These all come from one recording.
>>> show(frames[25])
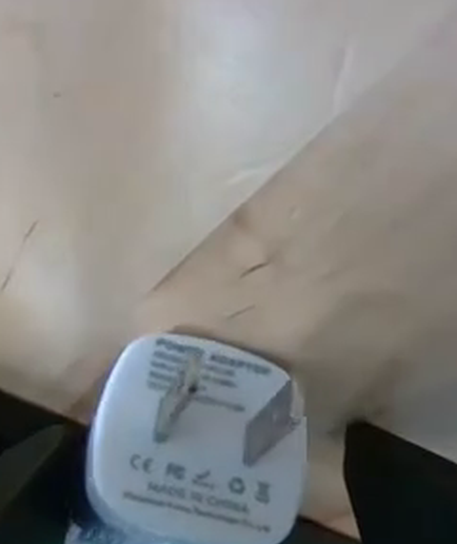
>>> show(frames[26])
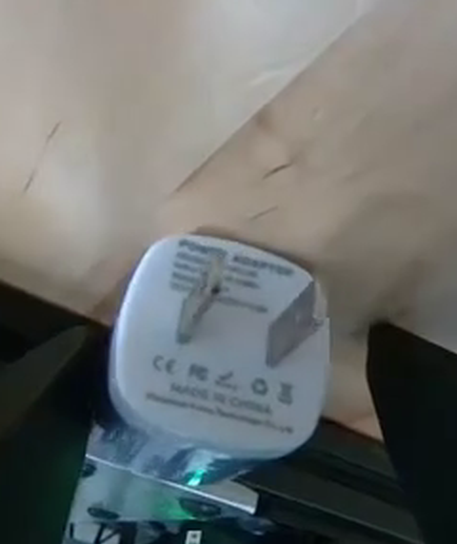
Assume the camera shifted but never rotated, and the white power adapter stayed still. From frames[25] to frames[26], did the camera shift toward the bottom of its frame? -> yes
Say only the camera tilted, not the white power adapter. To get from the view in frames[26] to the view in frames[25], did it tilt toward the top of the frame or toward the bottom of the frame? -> toward the top of the frame
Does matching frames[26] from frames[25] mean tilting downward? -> yes
